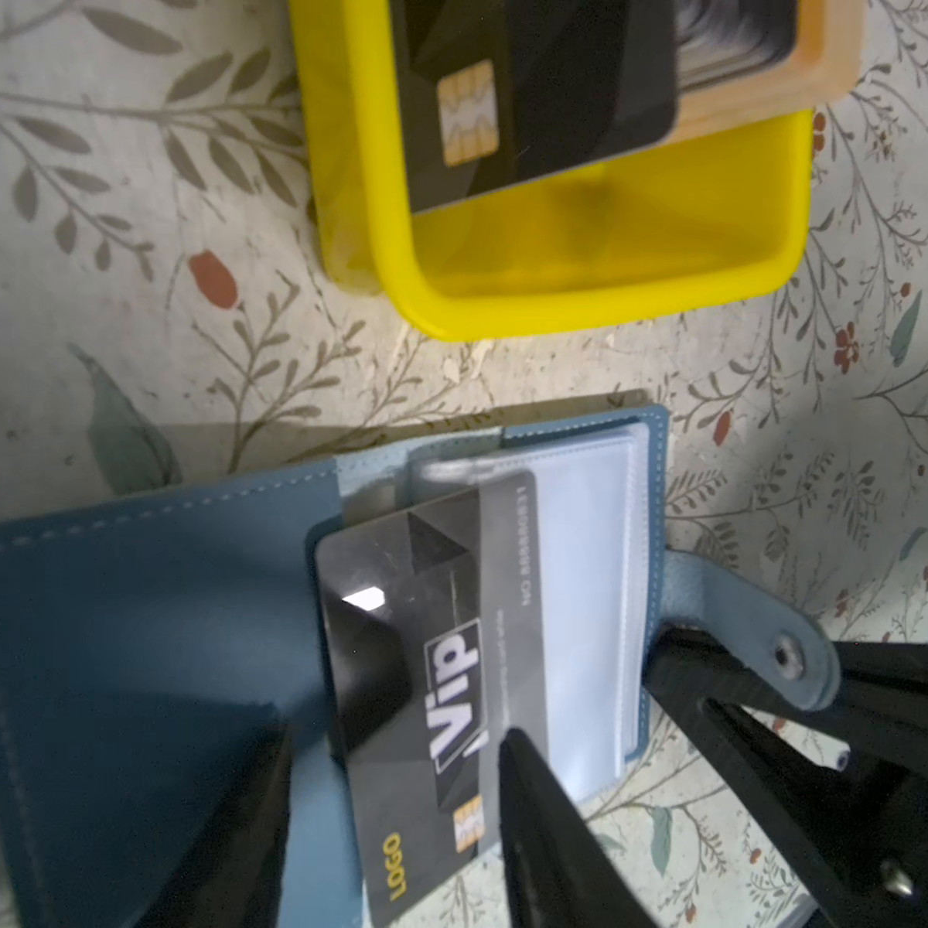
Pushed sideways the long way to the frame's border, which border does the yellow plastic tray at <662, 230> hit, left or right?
left
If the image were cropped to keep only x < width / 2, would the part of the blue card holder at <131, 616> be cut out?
no
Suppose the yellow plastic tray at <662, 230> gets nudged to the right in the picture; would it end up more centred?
no
